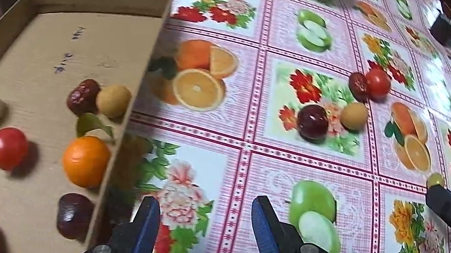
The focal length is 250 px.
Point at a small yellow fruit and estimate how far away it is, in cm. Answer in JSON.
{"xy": [114, 98], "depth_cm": 17.5}
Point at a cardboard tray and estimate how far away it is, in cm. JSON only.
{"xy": [57, 38], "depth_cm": 23.2}
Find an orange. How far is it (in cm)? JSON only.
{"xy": [86, 156], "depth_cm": 14.2}
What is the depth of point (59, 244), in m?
0.137
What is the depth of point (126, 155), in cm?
18.0
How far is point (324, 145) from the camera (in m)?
0.198
